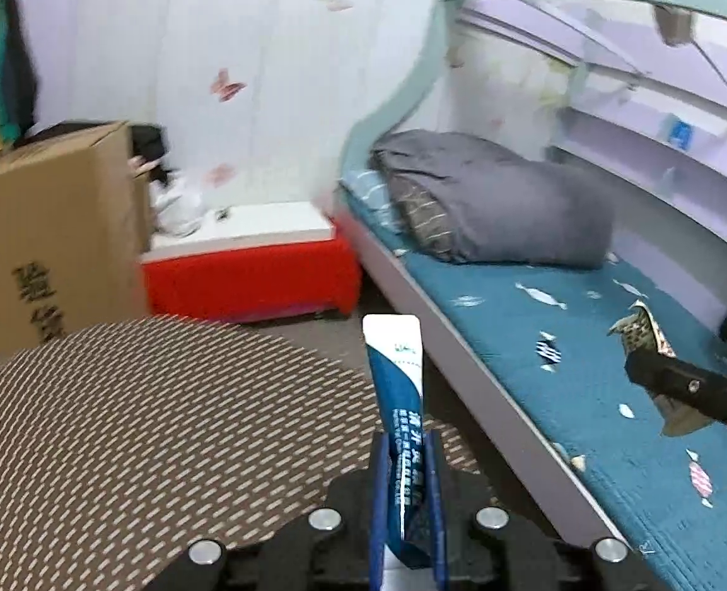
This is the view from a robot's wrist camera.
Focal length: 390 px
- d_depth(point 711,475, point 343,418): 242 millimetres
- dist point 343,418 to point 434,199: 971 millimetres
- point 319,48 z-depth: 1272 millimetres
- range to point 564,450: 626 millimetres
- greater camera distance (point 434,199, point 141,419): Point 434,199
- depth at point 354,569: 59 millimetres
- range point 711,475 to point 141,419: 1048 millimetres
